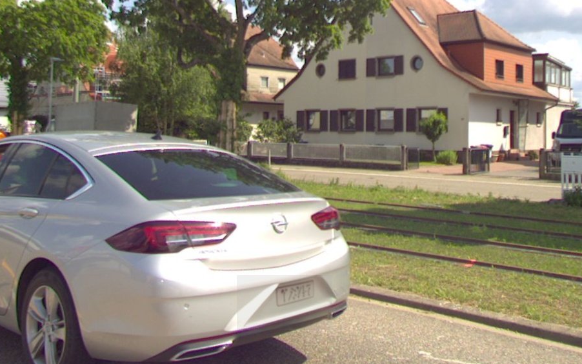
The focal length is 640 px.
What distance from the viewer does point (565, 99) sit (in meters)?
40.0

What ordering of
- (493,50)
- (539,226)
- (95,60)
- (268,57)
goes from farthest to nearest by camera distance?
(268,57) → (95,60) → (493,50) → (539,226)

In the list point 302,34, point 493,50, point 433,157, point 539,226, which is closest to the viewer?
point 539,226

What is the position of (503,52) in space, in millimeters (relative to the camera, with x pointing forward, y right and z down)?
(33450, 11317, -6661)

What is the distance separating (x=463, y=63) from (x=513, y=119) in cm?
464

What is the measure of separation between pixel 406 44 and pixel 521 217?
22352 millimetres

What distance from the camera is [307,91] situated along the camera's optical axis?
3793cm

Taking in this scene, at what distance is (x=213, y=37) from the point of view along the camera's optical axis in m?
22.4

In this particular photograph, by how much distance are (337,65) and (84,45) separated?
542 inches

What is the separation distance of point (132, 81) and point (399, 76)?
50.1ft

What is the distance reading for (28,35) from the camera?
3090 cm

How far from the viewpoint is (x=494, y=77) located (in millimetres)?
32870

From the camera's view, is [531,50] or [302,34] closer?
[302,34]

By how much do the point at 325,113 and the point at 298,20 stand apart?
11695 millimetres

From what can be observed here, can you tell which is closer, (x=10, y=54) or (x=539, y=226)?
(x=539, y=226)

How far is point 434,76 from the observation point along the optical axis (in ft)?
105

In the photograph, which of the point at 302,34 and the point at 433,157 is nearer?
the point at 302,34

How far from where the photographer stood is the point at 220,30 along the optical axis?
24767mm

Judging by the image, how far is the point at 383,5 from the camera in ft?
72.3

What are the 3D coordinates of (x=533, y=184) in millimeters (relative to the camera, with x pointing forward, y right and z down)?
(21599, 8152, 67)

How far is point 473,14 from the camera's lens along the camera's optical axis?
35.0m

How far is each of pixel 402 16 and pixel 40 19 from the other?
1814cm

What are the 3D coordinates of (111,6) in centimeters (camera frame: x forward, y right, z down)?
(2479, -700, -667)
